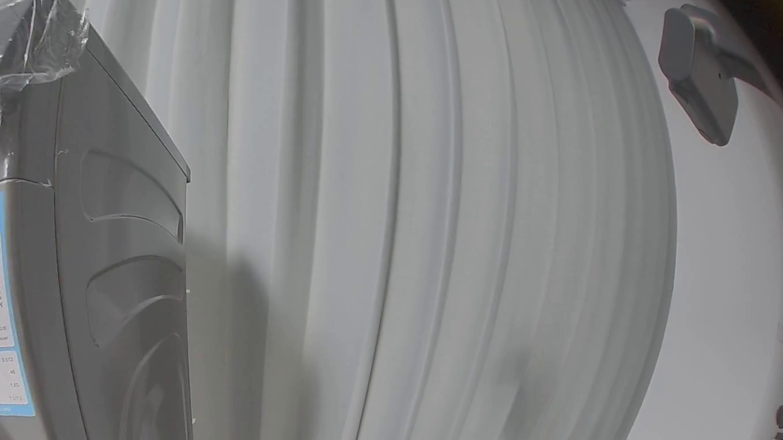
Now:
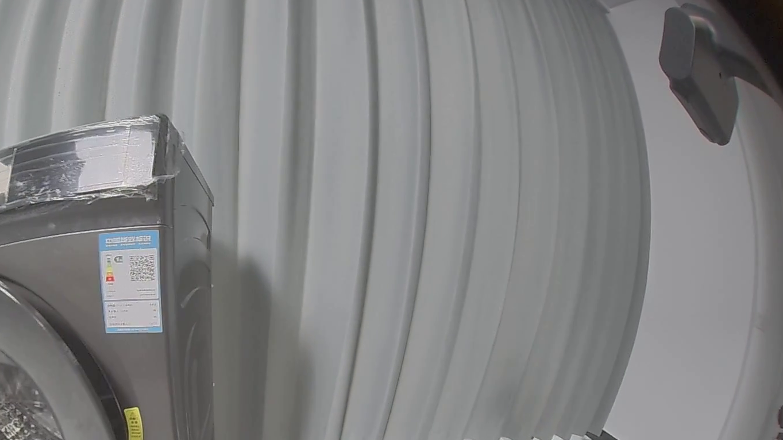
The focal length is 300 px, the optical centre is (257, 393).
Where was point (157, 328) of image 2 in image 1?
[24, 406]
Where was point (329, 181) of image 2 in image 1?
[342, 157]
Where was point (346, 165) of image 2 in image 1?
[364, 138]
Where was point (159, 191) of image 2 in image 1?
[5, 107]
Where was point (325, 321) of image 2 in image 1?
[336, 334]
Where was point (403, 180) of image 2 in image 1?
[433, 160]
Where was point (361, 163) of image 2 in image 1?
[383, 135]
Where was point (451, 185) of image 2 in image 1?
[486, 170]
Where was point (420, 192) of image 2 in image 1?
[454, 175]
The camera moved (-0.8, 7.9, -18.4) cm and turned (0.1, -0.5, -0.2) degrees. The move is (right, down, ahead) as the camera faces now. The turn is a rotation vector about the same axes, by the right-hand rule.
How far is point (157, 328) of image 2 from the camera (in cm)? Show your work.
Match in image 1: (24, 406)
Lens distortion: too large to triangulate
Estimated depth ≈ 31.6 cm
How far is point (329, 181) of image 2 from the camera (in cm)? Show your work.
Match in image 1: (342, 157)
Lens distortion: too large to triangulate
Estimated depth ≈ 74.1 cm
